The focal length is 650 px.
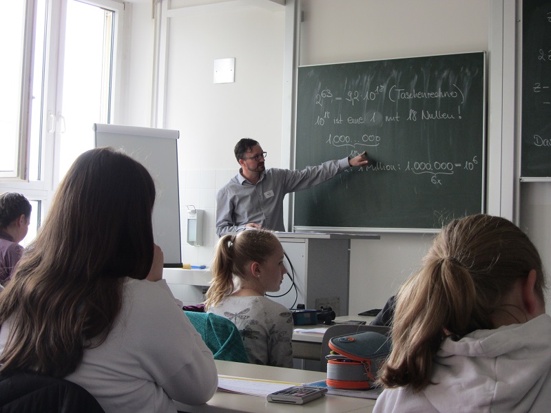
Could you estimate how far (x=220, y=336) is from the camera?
2164 millimetres

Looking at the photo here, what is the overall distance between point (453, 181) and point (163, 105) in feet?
8.65

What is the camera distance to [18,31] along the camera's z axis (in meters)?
4.70

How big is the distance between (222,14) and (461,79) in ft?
7.09

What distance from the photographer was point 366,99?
479cm

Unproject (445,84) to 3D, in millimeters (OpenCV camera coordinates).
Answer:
(1179, -849, 4504)

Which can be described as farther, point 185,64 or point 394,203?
point 185,64

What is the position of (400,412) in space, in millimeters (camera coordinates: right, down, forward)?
(224, 370, 1163)

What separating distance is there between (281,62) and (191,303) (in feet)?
6.90

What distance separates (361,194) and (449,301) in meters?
3.64

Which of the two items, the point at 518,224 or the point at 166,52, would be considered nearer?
the point at 518,224

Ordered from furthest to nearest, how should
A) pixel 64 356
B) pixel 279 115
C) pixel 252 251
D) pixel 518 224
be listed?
pixel 279 115 > pixel 518 224 > pixel 252 251 > pixel 64 356

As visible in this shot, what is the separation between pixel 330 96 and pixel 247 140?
2.37 ft

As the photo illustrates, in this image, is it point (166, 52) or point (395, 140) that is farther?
point (166, 52)

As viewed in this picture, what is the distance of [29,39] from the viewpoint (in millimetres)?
4559

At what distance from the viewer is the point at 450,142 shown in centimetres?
448

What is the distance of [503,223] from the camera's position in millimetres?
1250

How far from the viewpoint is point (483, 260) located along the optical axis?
119 centimetres

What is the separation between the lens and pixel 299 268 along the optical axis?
3971 millimetres

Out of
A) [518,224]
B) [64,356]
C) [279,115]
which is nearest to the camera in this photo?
[64,356]

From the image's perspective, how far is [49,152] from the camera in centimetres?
529

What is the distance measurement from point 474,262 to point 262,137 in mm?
4141

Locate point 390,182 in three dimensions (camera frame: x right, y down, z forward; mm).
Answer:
(831, -171, 4672)
